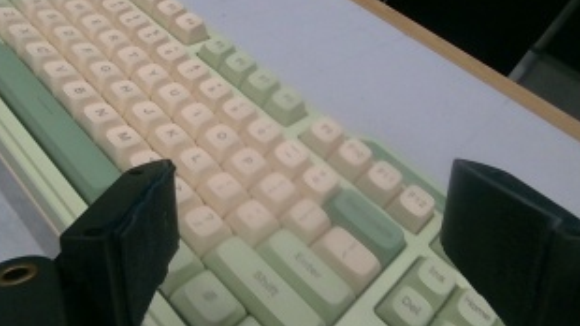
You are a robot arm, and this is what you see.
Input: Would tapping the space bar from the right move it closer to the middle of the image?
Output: no
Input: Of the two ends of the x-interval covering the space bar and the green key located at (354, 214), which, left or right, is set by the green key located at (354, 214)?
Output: right
